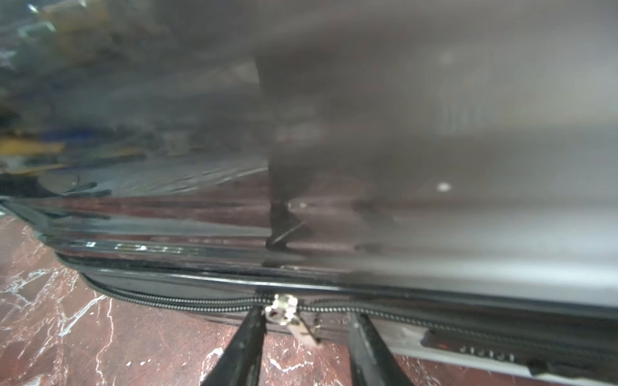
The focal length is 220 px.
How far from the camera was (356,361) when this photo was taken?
8.0cm

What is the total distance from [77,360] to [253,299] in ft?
0.923

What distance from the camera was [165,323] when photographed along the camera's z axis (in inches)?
8.93

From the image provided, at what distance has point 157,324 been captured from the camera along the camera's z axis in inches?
8.97

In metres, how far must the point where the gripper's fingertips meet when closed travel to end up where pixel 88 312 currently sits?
0.312

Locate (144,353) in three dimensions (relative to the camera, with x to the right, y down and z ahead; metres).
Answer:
(-0.157, 0.149, 0.213)

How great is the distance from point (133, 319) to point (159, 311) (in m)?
0.030

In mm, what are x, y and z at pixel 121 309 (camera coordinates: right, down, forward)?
(-208, 127, 248)

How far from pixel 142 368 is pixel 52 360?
11.5 cm

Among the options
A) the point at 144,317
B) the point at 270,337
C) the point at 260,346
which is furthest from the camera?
the point at 144,317

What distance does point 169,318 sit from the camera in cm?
22.9

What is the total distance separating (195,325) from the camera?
8.63 inches

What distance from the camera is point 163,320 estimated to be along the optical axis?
0.752 feet

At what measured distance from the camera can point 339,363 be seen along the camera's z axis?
0.574 ft

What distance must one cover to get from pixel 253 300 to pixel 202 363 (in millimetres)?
169

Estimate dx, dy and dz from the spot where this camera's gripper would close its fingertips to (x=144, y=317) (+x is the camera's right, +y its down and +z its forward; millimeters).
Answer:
(-175, 79, 141)

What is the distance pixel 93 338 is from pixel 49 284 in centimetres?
13.8

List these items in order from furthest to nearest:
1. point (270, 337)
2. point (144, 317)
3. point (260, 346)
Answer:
point (144, 317), point (270, 337), point (260, 346)

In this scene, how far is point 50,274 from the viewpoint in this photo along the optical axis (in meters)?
0.305

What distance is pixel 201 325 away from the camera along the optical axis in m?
0.218

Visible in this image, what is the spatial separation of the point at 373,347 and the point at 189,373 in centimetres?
20.6

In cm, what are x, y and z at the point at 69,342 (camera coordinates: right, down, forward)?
(-25.6, 15.5, 23.6)

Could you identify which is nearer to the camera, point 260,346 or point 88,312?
point 260,346

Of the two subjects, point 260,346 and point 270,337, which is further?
point 270,337
